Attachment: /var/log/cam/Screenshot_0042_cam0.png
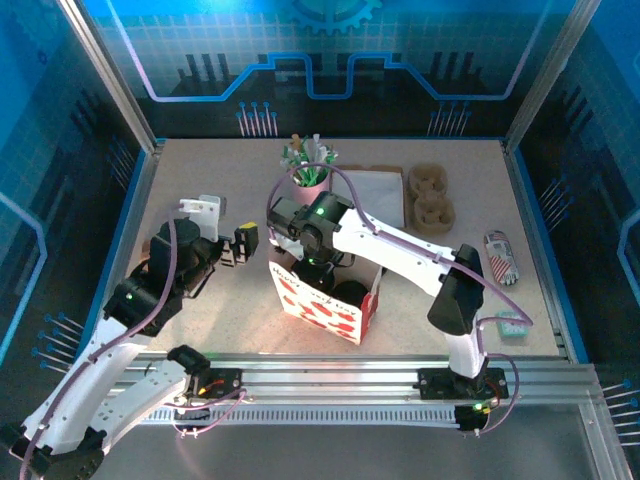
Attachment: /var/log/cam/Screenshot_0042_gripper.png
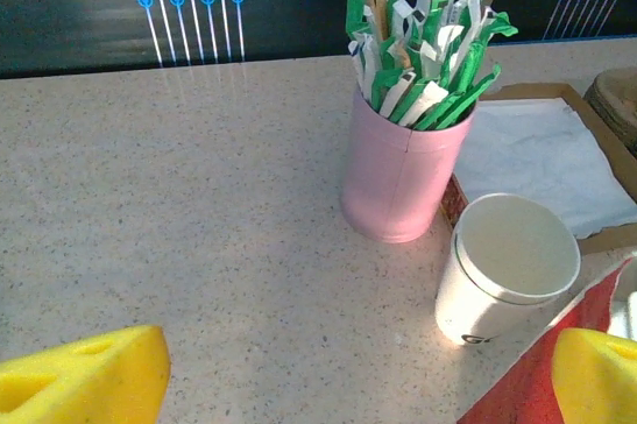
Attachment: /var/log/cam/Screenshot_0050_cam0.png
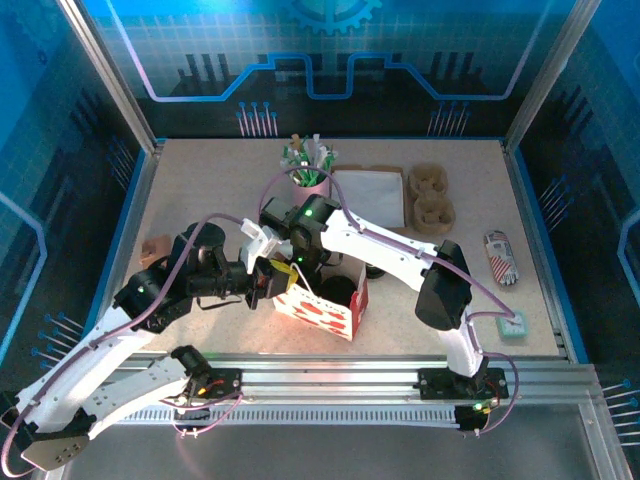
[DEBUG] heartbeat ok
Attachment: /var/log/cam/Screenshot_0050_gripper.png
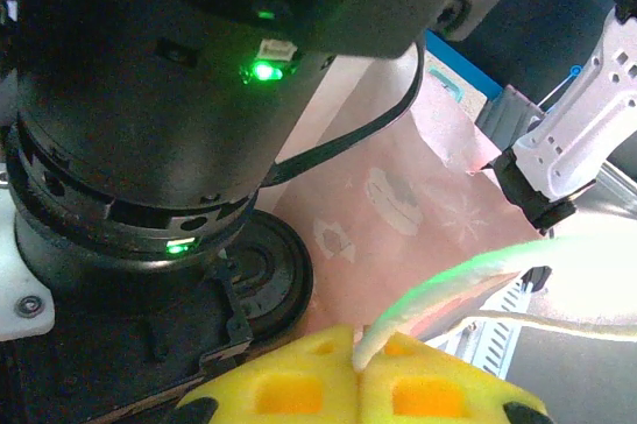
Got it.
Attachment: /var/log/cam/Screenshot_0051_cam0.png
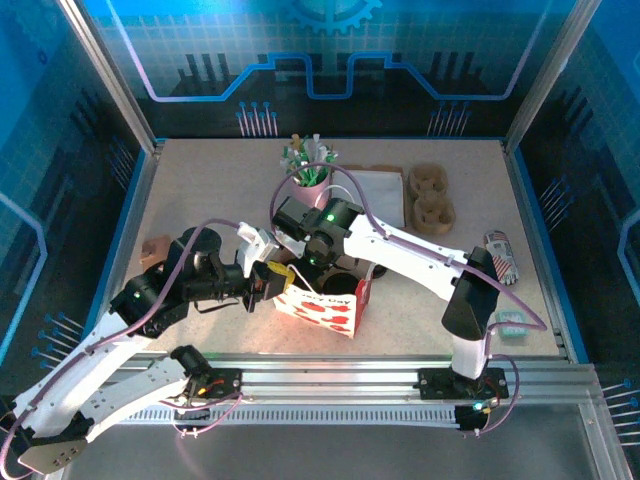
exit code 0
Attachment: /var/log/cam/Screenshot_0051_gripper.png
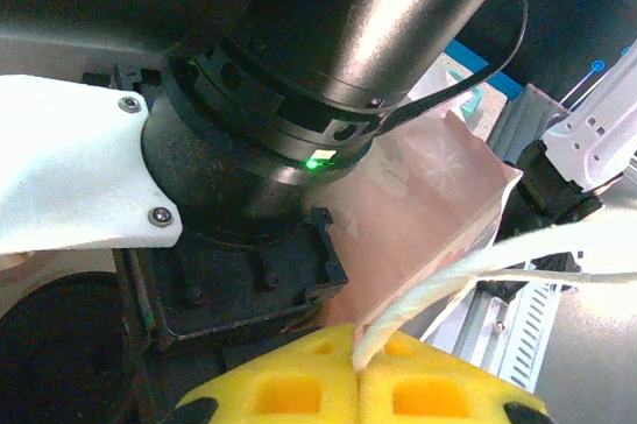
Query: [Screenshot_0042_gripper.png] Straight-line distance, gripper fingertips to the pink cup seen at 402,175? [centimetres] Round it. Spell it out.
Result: twenty-nine centimetres
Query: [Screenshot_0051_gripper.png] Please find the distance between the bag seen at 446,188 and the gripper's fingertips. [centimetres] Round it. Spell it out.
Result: fourteen centimetres
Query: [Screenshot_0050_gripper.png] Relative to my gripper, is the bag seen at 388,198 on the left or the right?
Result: right
